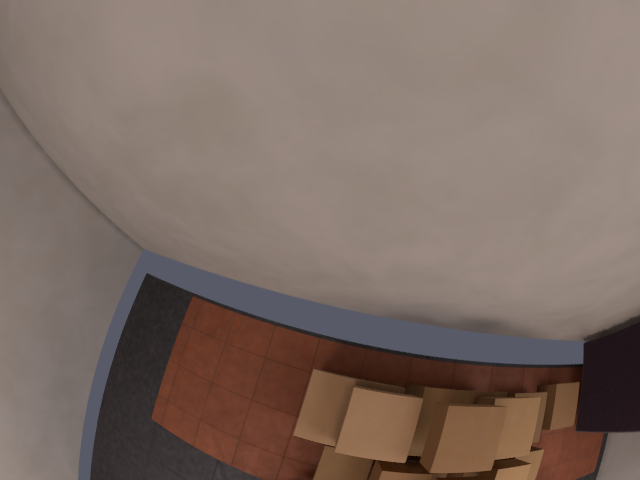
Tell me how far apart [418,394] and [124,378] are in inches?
83.51

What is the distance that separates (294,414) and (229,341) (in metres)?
0.64

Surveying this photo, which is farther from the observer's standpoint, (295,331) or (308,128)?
(295,331)

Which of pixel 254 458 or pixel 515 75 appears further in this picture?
pixel 254 458

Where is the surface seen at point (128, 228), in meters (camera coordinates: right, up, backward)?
(-1.483, 0.089, -1.539)

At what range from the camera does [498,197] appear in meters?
0.45

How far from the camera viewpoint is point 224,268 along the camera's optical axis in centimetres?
155.0

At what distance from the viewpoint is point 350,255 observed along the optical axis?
2.916 ft

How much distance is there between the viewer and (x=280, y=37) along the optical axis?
302mm

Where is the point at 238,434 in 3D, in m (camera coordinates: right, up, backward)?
(-0.513, -1.225, -1.181)

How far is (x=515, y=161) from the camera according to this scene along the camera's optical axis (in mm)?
360

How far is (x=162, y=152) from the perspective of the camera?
25.04 inches

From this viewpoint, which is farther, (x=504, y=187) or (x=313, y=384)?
(x=313, y=384)

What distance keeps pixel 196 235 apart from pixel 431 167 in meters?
1.12

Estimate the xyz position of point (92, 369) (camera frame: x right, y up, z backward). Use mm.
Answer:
(-2011, -1145, -1334)

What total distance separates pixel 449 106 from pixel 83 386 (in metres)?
2.86

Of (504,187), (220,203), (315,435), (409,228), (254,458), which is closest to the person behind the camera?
(504,187)

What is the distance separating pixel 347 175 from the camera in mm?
549

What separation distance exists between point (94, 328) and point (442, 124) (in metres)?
2.56

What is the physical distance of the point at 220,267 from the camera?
1.56 m

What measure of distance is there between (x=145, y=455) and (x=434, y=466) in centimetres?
195.8

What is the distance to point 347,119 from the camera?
0.42 meters

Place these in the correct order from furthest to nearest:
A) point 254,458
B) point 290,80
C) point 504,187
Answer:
1. point 254,458
2. point 504,187
3. point 290,80
